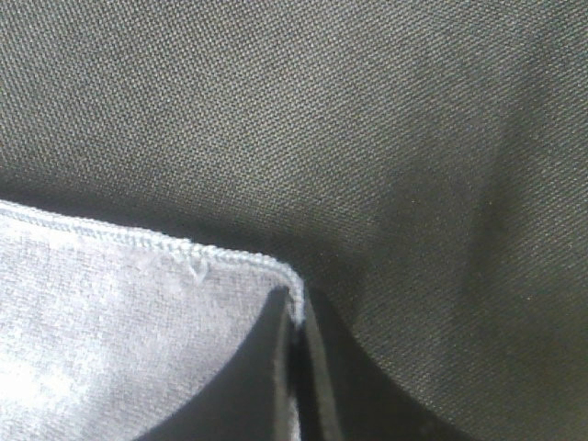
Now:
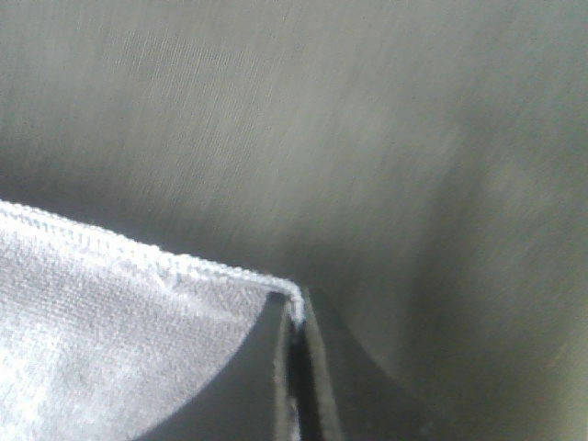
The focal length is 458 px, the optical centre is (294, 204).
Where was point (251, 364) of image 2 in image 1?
on the gripper
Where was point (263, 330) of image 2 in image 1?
on the gripper
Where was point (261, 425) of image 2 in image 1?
on the gripper
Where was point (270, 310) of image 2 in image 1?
on the gripper
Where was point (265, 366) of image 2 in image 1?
on the gripper
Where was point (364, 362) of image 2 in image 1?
on the gripper
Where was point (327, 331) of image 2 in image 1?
on the gripper
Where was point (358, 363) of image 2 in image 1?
on the gripper
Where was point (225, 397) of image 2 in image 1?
on the gripper
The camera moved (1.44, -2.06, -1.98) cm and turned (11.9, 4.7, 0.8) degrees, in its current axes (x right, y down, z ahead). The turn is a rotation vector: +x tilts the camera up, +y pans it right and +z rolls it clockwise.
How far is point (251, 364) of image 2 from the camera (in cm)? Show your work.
Same point in image 1: it moves with the camera, so can't triangulate
Depth by eye ≈ 8.1 cm
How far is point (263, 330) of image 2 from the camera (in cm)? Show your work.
Same point in image 1: it moves with the camera, so can't triangulate
Depth by eye ≈ 9.4 cm
